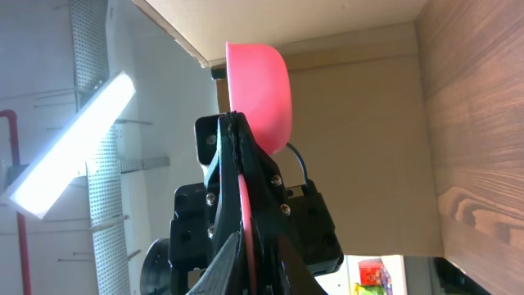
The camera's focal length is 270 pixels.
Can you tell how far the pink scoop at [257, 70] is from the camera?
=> 0.140 m.
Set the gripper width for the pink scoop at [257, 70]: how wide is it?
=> 0.032 m.
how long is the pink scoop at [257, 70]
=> 0.060 m.
